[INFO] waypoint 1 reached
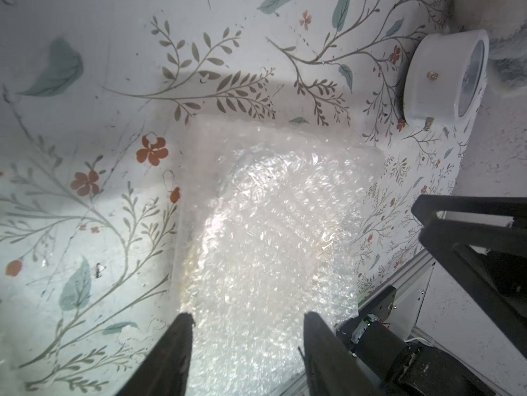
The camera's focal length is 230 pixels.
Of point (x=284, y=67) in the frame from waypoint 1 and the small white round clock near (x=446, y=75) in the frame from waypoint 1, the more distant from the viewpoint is the small white round clock near (x=446, y=75) in the frame from waypoint 1.
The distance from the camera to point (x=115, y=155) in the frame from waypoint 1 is eleven centimetres.
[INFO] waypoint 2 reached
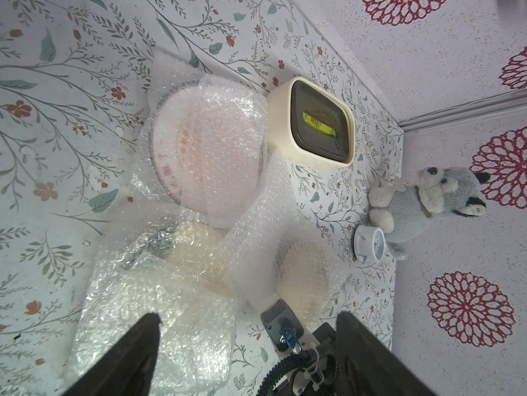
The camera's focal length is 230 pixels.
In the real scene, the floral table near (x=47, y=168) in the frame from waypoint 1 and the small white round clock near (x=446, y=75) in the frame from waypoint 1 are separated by thirty-one centimetres, point to point.
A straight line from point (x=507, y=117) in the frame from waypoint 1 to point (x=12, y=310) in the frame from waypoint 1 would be sixty-six centimetres long.
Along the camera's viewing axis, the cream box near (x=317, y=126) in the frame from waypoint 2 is forty-two centimetres out.
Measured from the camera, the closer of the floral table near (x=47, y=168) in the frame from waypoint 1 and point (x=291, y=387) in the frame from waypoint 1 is the floral table near (x=47, y=168) in the frame from waypoint 1.
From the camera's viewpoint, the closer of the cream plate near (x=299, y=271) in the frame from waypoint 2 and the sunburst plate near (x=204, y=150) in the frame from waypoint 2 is the sunburst plate.
